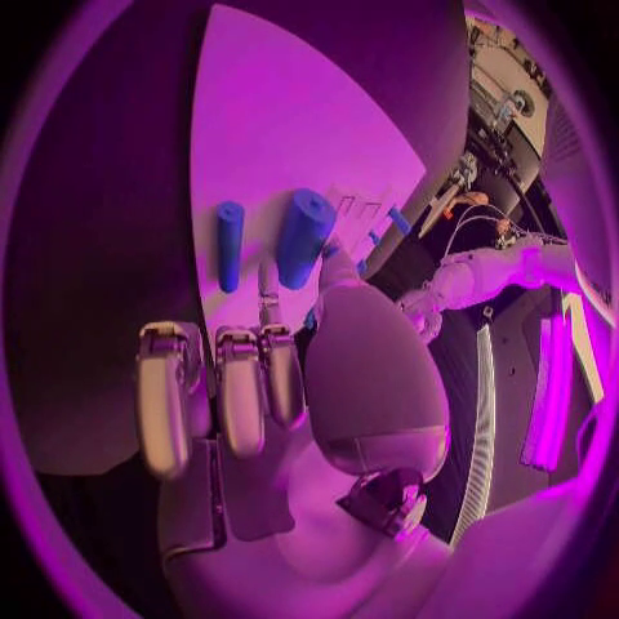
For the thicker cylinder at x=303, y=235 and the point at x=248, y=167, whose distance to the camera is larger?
I think the thicker cylinder at x=303, y=235.

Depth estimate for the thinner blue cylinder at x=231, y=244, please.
Maybe 8 cm.

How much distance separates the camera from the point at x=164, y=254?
I'd estimate 8 cm.

